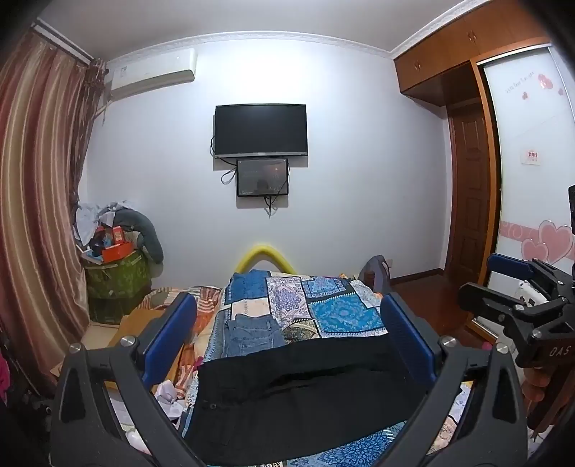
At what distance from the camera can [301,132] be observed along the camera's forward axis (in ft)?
5.298

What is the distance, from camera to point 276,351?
565mm

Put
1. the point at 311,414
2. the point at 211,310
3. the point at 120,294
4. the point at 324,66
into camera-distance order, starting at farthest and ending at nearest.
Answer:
the point at 324,66, the point at 120,294, the point at 211,310, the point at 311,414

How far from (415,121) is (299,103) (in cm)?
127.4

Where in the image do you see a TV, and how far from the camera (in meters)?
(261,130), 1.559 meters

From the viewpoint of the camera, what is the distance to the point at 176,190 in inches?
63.17

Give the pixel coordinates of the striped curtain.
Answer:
(38, 179)

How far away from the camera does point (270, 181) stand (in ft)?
5.413

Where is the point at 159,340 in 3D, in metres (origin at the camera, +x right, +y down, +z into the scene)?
(-0.057, 0.048, 0.077)

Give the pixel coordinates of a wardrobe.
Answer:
(521, 161)

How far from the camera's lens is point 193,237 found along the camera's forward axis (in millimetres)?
1695

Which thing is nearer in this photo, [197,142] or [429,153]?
[197,142]

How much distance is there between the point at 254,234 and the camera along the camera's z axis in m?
1.783

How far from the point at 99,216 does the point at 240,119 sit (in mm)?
1423

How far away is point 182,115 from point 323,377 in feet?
6.340

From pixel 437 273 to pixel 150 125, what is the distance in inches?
133.35

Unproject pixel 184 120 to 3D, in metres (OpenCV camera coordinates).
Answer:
(-0.849, -0.906, 1.505)

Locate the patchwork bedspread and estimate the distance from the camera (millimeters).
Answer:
(333, 317), 788 millimeters

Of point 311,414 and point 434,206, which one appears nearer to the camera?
point 311,414

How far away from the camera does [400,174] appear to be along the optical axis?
1908mm

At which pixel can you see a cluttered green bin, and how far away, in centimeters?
(115, 273), 118.2 centimeters

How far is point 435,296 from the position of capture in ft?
5.769
